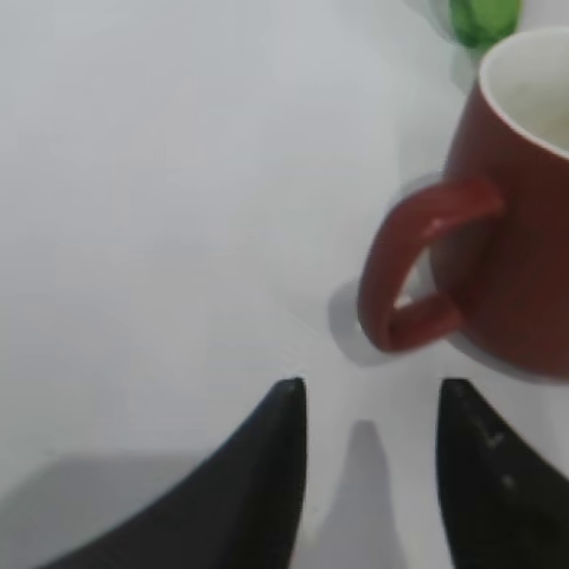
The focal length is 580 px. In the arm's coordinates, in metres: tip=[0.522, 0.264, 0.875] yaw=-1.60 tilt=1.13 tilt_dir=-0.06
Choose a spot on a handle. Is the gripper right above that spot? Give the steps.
Handle: pixel (446, 206)
Going straight down, the gripper lands at: (356, 512)
Offset right in the picture ≈ 0.020 m
Offset up in the picture ≈ 0.055 m
Picture right, in the arm's axes = (cos(yaw), sin(yaw)) = (cos(-1.60), sin(-1.60)) = (-0.029, -1.000)
Picture up, in the arm's axes = (-sin(yaw), cos(yaw)) = (1.000, -0.029)
Move = offset right × picture right + offset up × picture up = 0.020 × (-0.029, -1.000) + 0.055 × (1.000, -0.029) = (0.054, -0.022) m
Target = tip + move = (0.522, 0.264) + (0.054, -0.022) = (0.576, 0.242) m
Length of the move = √(0.054² + (-0.022)²) = 0.058 m
Lined up (within 0.02 m)? 0.058 ≥ 0.02, so no
